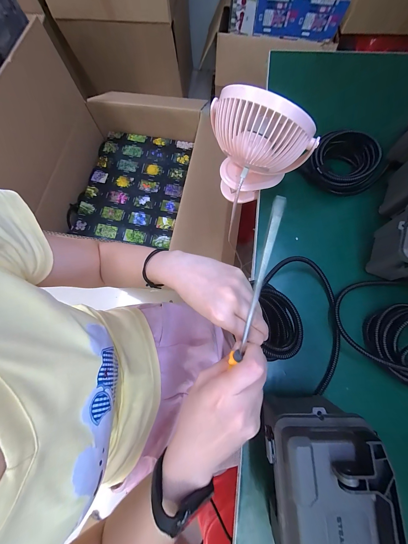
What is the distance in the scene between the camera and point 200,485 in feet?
0.655

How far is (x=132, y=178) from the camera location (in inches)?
30.86

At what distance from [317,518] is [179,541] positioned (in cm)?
88.7

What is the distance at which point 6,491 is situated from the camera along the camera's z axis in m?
0.136

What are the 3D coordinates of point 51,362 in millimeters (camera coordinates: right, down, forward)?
(-132, 79, 179)

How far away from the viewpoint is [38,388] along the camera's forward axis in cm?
16.4

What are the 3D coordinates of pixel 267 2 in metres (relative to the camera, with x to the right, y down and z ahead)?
(0.264, -1.128, 0.864)

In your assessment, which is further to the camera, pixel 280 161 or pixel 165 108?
pixel 165 108

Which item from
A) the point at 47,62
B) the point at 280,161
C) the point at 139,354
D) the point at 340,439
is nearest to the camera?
the point at 340,439

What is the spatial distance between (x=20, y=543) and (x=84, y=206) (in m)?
0.793

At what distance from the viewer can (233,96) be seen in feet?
0.867

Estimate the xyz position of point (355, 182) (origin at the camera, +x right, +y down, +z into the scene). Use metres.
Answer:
(0.265, -0.156, 0.360)

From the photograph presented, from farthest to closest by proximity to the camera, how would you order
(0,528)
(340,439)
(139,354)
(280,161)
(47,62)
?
(47,62) > (139,354) > (280,161) > (340,439) > (0,528)

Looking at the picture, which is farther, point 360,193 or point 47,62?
point 47,62

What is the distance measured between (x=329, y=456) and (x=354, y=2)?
1.482 meters

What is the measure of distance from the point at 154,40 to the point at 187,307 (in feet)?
4.492

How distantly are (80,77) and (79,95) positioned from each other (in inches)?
16.97

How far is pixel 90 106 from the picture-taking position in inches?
29.92

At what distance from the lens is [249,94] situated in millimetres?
251

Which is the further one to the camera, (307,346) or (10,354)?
(307,346)

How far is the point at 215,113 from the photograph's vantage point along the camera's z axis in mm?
314

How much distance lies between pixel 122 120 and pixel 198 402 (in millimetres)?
978

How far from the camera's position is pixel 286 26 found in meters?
0.942
